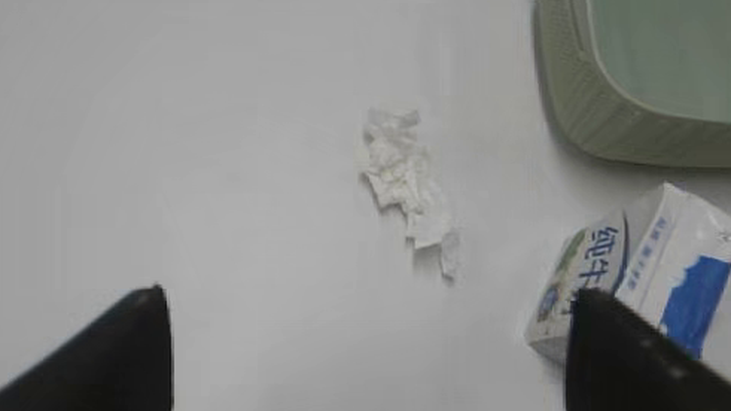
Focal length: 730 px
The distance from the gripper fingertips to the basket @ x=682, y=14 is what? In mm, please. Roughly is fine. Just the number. 410
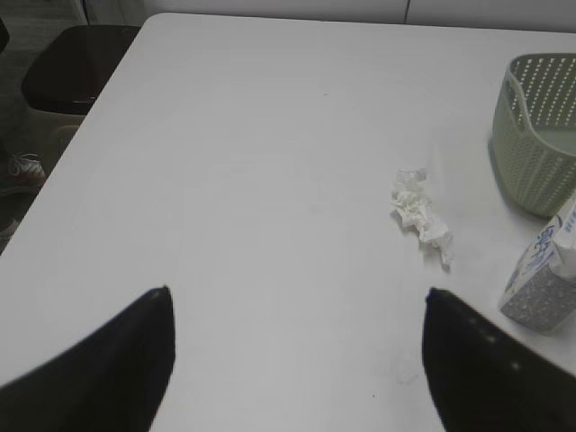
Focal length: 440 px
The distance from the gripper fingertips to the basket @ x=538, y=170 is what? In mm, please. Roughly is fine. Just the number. 334
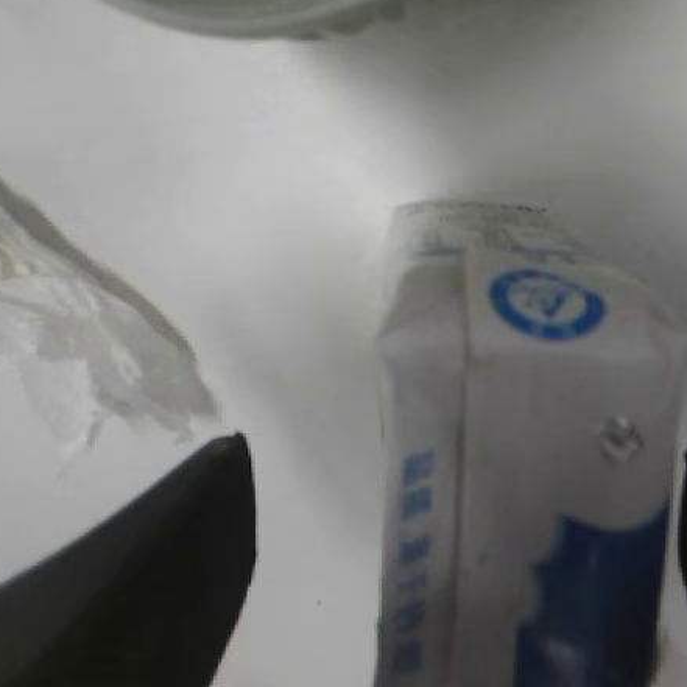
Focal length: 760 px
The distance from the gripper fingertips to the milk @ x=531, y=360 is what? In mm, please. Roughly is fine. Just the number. 40
